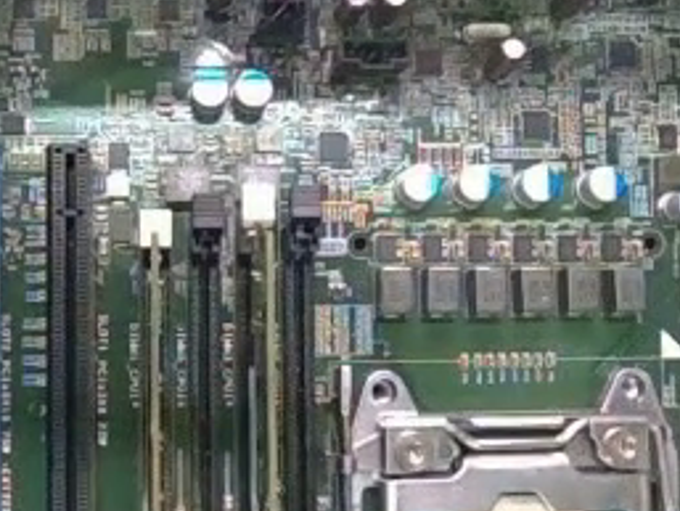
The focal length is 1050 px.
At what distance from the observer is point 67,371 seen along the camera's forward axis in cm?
21.8

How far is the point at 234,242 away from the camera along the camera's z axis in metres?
0.224

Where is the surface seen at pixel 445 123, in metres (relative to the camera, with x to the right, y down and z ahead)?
(0.023, -0.029, 0.238)

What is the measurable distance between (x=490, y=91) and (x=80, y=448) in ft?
0.394

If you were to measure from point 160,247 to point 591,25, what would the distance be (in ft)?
0.371

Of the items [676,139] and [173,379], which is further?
[676,139]

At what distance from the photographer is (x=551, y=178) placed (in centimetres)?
23.3

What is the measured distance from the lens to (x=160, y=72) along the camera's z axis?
9.02 inches

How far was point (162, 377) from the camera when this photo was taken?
222 millimetres

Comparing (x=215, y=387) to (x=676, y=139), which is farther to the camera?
(x=676, y=139)

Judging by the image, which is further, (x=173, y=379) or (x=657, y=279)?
(x=657, y=279)

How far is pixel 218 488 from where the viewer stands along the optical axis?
22.2 cm

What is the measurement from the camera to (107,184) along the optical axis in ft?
0.732

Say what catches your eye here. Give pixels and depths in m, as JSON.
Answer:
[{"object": "motherboard", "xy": [448, 19], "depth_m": 0.240}]

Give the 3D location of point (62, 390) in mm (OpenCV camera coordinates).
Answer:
(-59, 29, 218)

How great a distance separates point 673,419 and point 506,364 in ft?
0.133

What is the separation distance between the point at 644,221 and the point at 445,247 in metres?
0.046

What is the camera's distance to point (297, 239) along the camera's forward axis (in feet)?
0.718
